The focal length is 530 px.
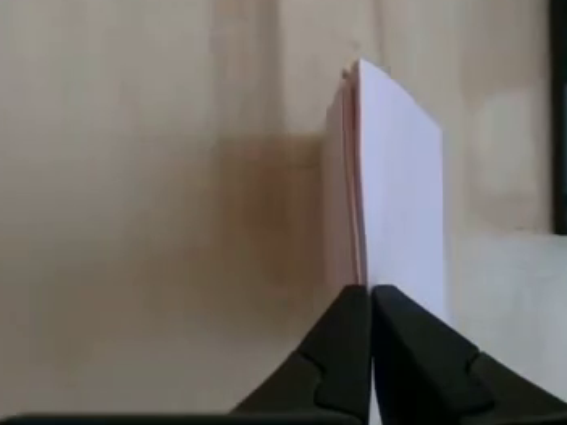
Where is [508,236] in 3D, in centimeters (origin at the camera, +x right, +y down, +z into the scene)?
(12.2, 1.3, 27.6)

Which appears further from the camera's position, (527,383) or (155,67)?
(155,67)

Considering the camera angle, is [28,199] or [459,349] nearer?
[459,349]

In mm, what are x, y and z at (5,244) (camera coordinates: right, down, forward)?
(-68, 8, 132)

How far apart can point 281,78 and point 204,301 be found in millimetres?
79

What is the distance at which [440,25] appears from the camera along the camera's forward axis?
23.3 centimetres

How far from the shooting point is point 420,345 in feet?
0.243

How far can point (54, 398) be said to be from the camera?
140mm

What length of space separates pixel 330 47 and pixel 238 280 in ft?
0.300

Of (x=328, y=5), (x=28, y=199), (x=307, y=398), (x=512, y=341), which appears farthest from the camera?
(x=512, y=341)

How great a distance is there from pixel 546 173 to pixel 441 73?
0.373 ft

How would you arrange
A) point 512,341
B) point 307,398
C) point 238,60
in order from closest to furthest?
point 307,398 → point 238,60 → point 512,341

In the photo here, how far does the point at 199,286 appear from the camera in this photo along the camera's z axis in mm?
164

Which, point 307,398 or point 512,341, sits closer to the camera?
point 307,398

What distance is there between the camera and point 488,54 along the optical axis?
0.845ft

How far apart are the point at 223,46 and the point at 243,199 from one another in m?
0.049

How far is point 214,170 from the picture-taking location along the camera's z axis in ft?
0.545

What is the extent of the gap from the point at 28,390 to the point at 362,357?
0.338 feet

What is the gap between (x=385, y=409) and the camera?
8.6cm

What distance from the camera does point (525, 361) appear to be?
0.965 ft

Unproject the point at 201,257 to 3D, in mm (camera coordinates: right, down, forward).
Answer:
(-25, 14, 164)

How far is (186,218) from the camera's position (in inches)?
6.34

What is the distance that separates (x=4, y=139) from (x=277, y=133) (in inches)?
3.26
